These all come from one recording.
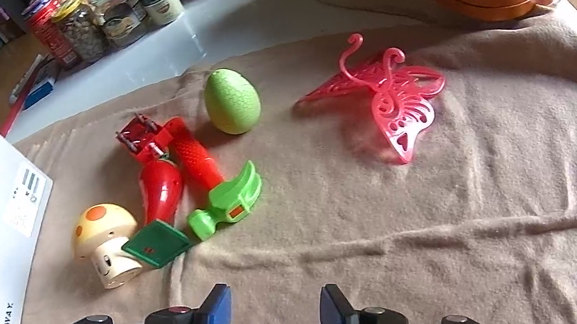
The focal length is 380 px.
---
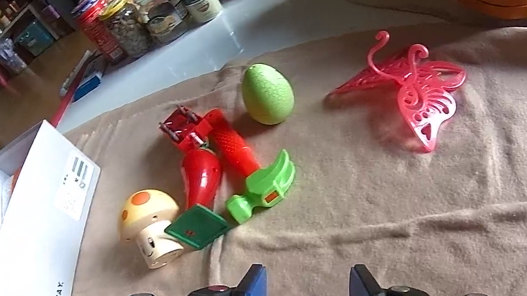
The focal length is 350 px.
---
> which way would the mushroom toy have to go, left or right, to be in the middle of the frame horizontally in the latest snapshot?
Right
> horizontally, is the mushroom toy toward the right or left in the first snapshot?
Left
